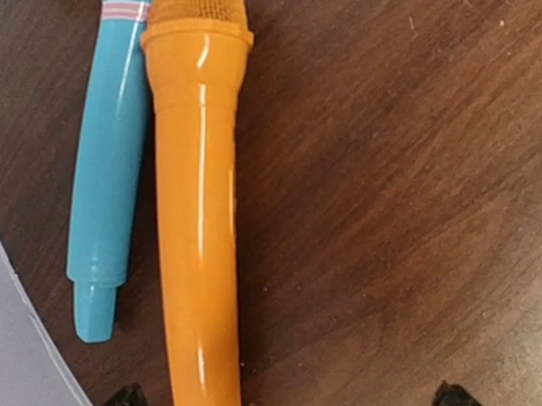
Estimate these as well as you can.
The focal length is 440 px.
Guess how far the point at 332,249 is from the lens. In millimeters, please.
~188 mm

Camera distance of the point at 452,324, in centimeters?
~16.8 cm

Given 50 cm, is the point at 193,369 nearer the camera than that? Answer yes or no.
yes

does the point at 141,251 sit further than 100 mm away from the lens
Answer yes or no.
yes

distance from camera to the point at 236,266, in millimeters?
~206 mm

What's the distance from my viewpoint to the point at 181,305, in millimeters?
~180 mm

